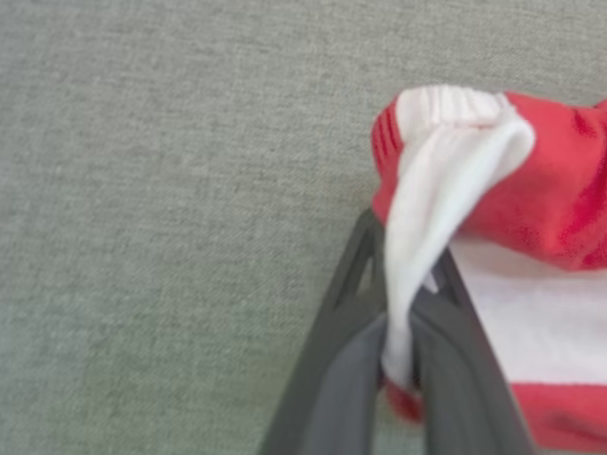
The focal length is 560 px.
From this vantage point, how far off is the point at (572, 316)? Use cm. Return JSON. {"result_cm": 10.4}
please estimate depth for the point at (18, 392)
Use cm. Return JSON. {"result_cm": 13.7}
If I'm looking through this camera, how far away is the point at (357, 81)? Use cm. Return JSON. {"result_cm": 16.1}
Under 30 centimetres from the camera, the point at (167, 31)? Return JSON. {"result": true}
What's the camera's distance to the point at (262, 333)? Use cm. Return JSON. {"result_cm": 14.1}
